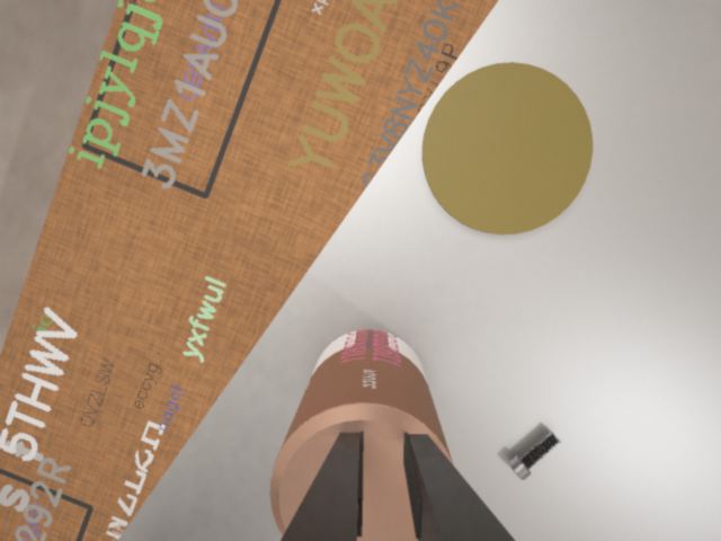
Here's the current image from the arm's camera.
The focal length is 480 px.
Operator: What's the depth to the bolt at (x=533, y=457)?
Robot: ~276 mm
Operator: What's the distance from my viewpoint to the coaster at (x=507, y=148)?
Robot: ~263 mm
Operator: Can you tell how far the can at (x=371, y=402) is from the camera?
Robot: ~163 mm
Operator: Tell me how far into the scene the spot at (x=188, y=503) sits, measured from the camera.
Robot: ~295 mm
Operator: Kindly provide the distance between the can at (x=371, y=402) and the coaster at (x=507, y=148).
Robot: ~170 mm
